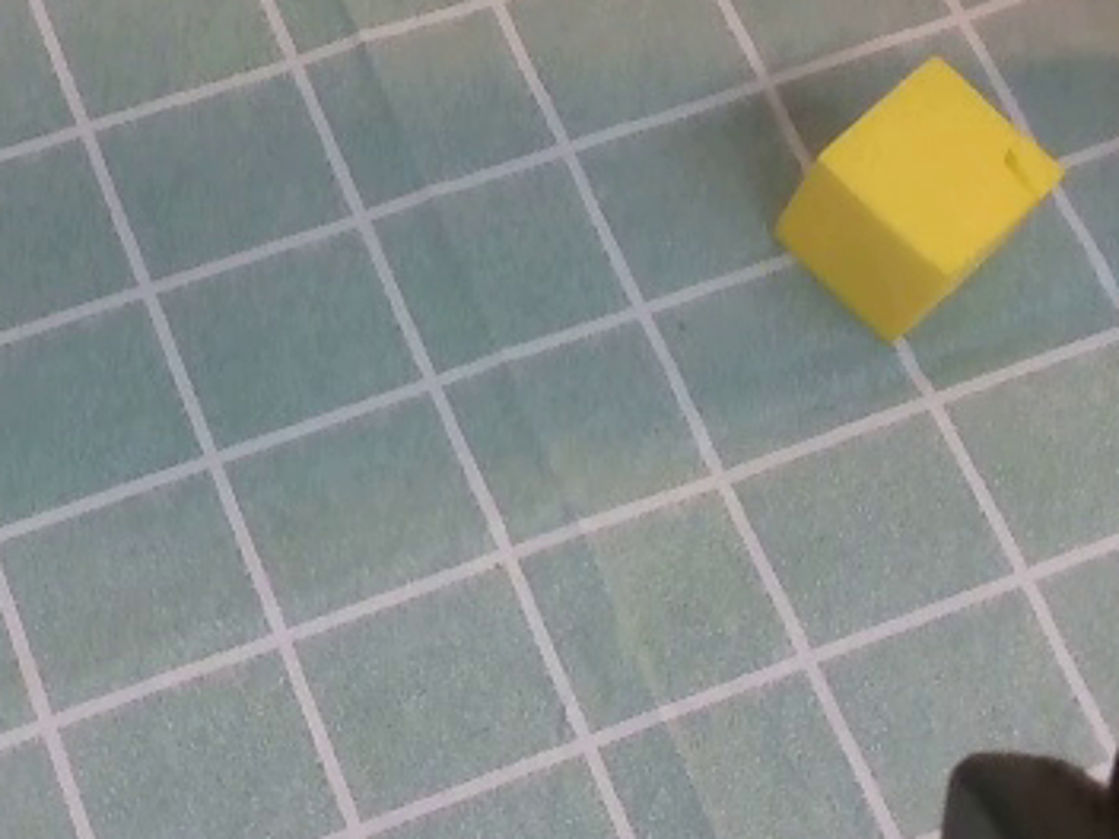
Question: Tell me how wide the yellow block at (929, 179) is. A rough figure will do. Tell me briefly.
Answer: roughly 47 millimetres

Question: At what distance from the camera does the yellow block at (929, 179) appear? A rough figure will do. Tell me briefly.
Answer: I'd say 376 millimetres.

